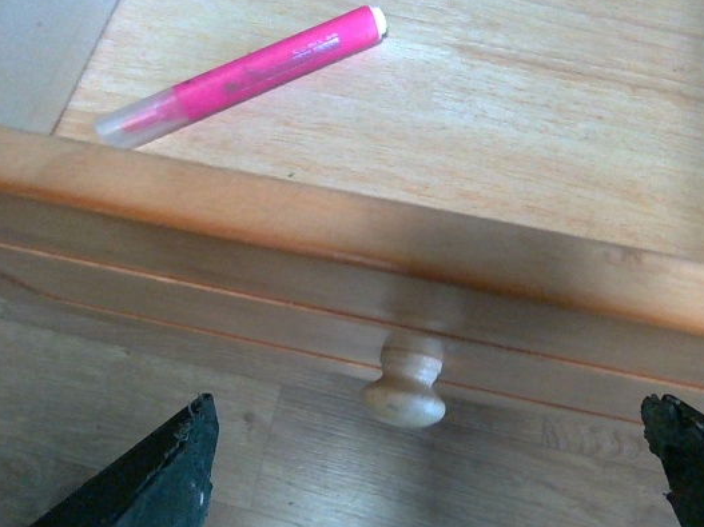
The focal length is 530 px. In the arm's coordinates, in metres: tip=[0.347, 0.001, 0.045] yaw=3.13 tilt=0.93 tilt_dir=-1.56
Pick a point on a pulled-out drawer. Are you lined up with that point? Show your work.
Pulled-out drawer: pixel (514, 268)
Going straight down, the gripper lands at: (397, 493)
Offset right in the image ≈ 0.015 m
Offset up in the image ≈ 0.019 m
Image right, in the arm's axes = (cos(yaw), sin(yaw)) = (cos(3.13), sin(3.13)) = (-1.000, 0.012)
Image up, in the arm's axes = (-sin(yaw), cos(yaw)) = (-0.012, -1.000)
Move = offset right · image right + offset up · image up = 0.015 · (-1.000, 0.012) + 0.019 · (-0.012, -1.000) = (-0.015, -0.019) m
Target = tip + move = (0.347, 0.001) + (-0.015, -0.019) = (0.332, -0.018) m
Length of the move = √((-0.015)² + (-0.019)²) = 0.024 m
Lined up (within 0.02 m)? 0.024 ≥ 0.02, so no
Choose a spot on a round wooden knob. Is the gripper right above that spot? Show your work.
Round wooden knob: pixel (405, 383)
Going straight down, the gripper lands at: (397, 493)
Offset right in the image ≈ -0.002 m
Offset up in the image ≈ 0.015 m
Image right, in the arm's axes = (cos(yaw), sin(yaw)) = (cos(3.13), sin(3.13)) = (-1.000, 0.012)
Image up, in the arm's axes = (-sin(yaw), cos(yaw)) = (-0.012, -1.000)
Move = offset right · image right + offset up · image up = -0.002 · (-1.000, 0.012) + 0.015 · (-0.012, -1.000) = (0.002, -0.015) m
Target = tip + move = (0.347, 0.001) + (0.002, -0.015) = (0.349, -0.014) m
Length of the move = √(0.002² + (-0.015)²) = 0.015 m
Lined up (within 0.02 m)? 0.015 < 0.02, so yes
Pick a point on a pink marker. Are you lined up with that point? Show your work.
Pink marker: pixel (241, 75)
Going straight down, the gripper lands at: (397, 493)
Offset right in the image ≈ -0.069 m
Offset up in the image ≈ 0.149 m
Image right, in the arm's axes = (cos(yaw), sin(yaw)) = (cos(3.13), sin(3.13)) = (-1.000, 0.012)
Image up, in the arm's axes = (-sin(yaw), cos(yaw)) = (-0.012, -1.000)
Move = offset right · image right + offset up · image up = -0.069 · (-1.000, 0.012) + 0.149 · (-0.012, -1.000) = (0.067, -0.150) m
Target = tip + move = (0.347, 0.001) + (0.067, -0.150) = (0.414, -0.149) m
Length of the move = √(0.067² + (-0.150)²) = 0.164 m
Lined up (within 0.02 m)? 0.164 ≥ 0.02, so no
